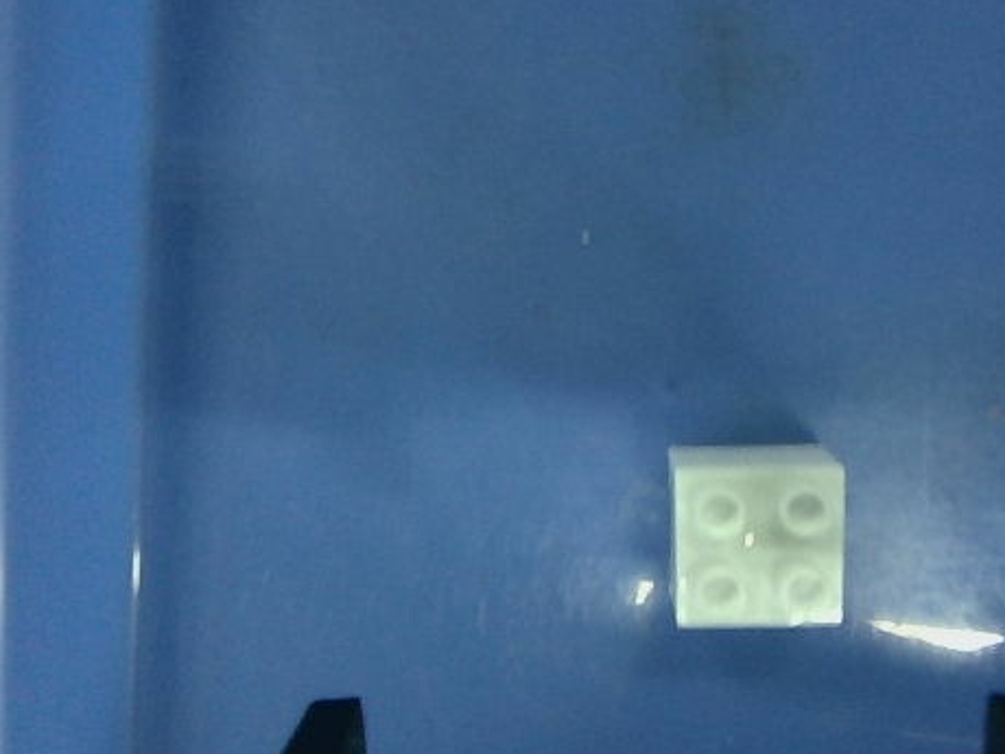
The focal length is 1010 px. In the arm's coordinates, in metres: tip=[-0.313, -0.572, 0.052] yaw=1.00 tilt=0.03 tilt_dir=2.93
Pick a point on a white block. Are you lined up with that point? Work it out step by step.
White block: at (757, 508)
Where the gripper would land: (662, 586)
Error right in the image: about 0.019 m
Error up in the image: about 0.023 m
Image right, in the arm's axes = (cos(yaw), sin(yaw)) = (cos(1.00), sin(1.00)) = (0.540, 0.841)
Image up, in the arm's axes = (-sin(yaw), cos(yaw)) = (-0.841, 0.540)
Move = error right * image right + error up * image up = 0.019 * (0.540, 0.841) + 0.023 * (-0.841, 0.540) = (-0.009, 0.028) m
Target = tip + move = (-0.313, -0.572) + (-0.009, 0.028) = (-0.322, -0.544) m
Distance to move = sqrt((-0.009)^2 + 0.028^2) = 0.029 m
Lined up (within 0.02 m)? 0.029 >= 0.02, so no
